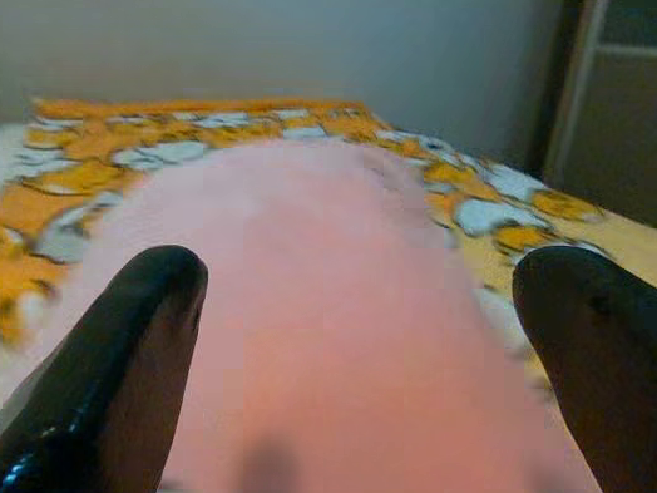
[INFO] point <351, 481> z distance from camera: 14.2 centimeters.
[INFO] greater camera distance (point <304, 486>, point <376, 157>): Point <376, 157>.
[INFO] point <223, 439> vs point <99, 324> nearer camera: Point <99, 324>.
